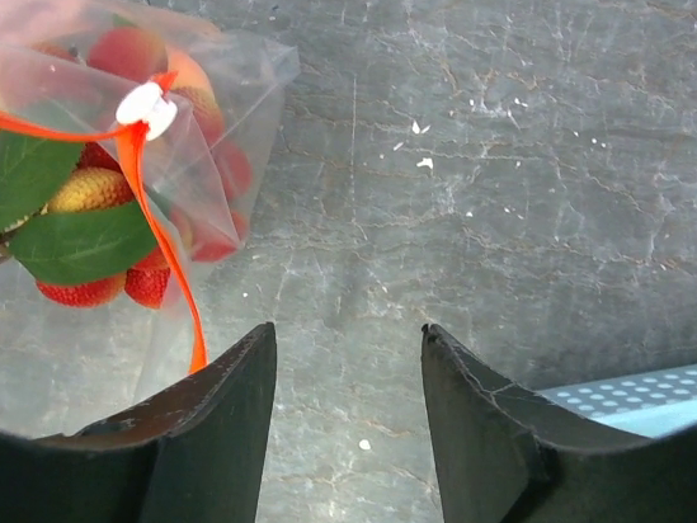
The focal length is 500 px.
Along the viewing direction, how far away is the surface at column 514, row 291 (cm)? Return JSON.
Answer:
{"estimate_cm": 34.5}
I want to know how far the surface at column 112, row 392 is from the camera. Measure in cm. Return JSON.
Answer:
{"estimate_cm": 34.6}
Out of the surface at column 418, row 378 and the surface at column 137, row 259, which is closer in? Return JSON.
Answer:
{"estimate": "surface at column 137, row 259"}
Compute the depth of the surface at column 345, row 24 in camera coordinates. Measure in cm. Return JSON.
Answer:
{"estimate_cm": 33.9}
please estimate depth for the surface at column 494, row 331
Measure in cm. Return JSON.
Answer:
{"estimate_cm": 34.6}
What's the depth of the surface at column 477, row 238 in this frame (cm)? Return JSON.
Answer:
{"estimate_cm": 34.4}
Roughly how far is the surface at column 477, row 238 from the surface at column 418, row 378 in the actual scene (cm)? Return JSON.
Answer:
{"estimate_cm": 10.7}
